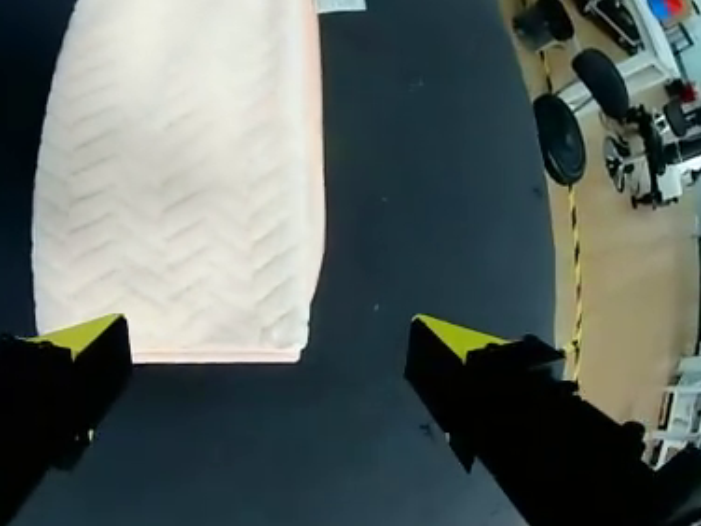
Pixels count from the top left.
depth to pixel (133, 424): 213 mm
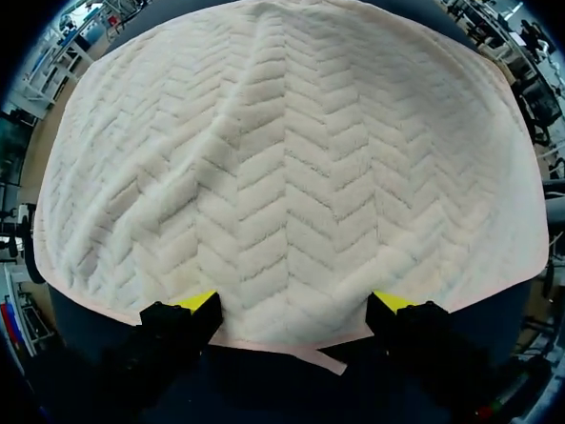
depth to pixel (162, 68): 119 mm
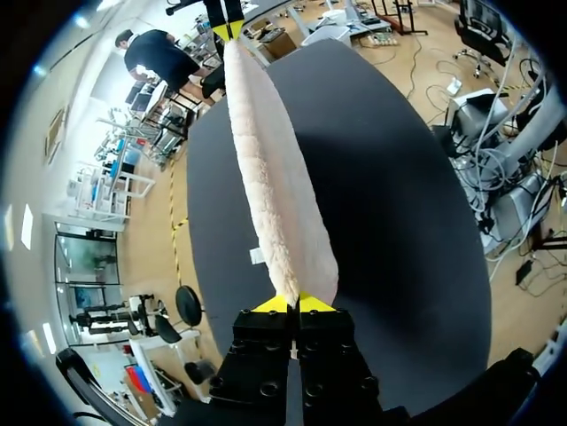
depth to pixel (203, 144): 554 mm
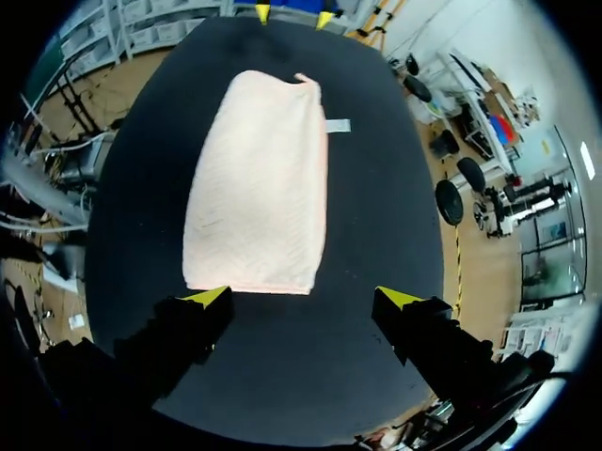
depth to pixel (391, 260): 311 mm
